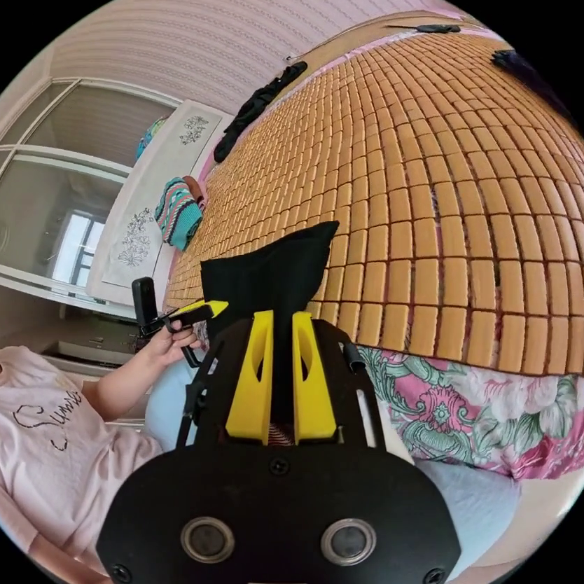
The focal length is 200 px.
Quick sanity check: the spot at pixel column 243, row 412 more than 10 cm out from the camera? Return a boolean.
False
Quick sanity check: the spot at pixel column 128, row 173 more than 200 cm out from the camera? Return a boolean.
False
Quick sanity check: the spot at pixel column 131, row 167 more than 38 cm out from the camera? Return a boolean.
True
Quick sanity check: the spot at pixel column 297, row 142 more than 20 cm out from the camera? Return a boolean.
True
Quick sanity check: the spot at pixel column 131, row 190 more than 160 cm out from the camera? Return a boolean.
False
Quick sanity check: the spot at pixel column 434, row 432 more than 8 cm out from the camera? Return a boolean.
True
